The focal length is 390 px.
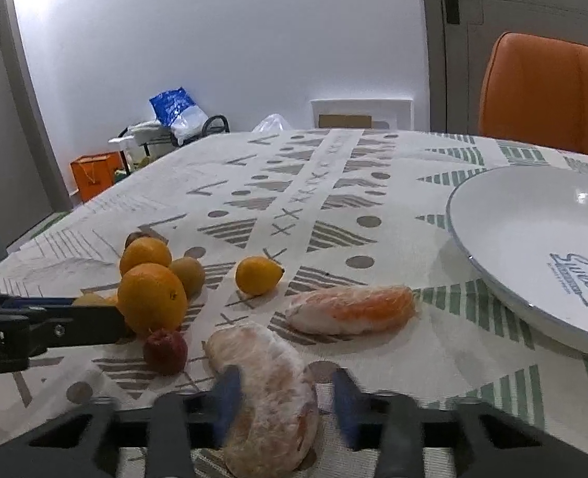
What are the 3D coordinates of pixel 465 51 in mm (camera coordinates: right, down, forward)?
(695, -783, 1351)

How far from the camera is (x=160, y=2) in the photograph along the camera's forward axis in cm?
168.4

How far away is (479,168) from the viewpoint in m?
0.358

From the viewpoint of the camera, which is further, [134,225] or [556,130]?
[556,130]

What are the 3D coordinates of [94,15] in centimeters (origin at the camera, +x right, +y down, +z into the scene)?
(-115.8, -137.3, 182.0)

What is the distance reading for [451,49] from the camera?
1.373m

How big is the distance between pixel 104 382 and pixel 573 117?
81.8 cm

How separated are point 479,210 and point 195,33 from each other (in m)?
1.905

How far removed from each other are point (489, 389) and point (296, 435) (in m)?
0.098

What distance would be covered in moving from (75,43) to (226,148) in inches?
87.99

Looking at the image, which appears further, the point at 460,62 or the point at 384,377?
the point at 460,62

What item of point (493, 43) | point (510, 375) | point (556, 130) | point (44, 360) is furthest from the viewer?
point (493, 43)

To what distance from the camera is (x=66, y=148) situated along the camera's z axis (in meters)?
2.395

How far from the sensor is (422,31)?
4.544 feet

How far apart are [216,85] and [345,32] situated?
2.322 ft

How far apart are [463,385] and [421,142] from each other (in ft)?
1.138

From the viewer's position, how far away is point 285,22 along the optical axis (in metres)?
1.568

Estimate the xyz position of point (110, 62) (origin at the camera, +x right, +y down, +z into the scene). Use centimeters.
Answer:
(-106.8, -107.8, 196.8)

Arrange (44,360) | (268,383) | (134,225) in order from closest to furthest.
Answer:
(268,383), (44,360), (134,225)

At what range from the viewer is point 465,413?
0.253ft

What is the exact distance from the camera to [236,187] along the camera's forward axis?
38.3cm

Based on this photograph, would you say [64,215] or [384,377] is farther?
[64,215]

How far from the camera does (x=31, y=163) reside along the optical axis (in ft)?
7.379
